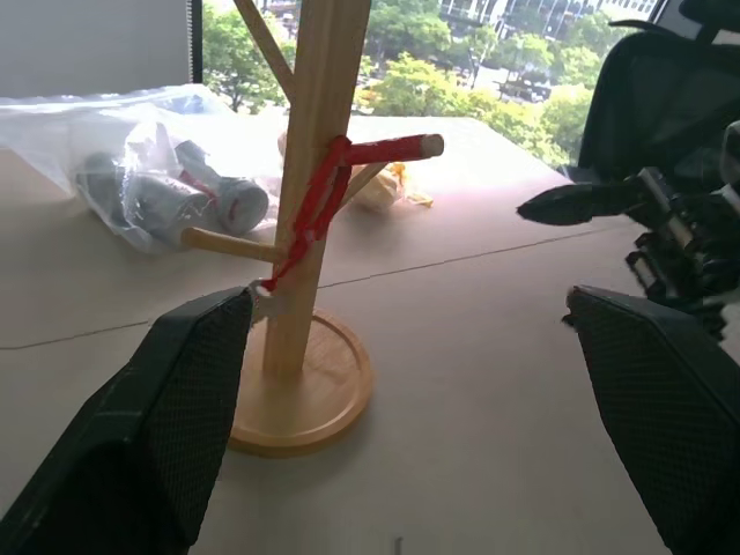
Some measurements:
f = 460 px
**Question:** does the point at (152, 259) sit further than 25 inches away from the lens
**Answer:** nope

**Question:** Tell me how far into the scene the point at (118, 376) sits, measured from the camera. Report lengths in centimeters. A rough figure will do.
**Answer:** about 6 centimeters

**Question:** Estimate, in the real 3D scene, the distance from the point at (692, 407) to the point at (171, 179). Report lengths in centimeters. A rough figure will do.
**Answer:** about 41 centimeters

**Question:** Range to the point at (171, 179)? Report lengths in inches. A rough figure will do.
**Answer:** about 16 inches

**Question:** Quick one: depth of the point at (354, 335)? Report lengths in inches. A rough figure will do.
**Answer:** about 14 inches

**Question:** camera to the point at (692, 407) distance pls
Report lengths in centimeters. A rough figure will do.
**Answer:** about 6 centimeters

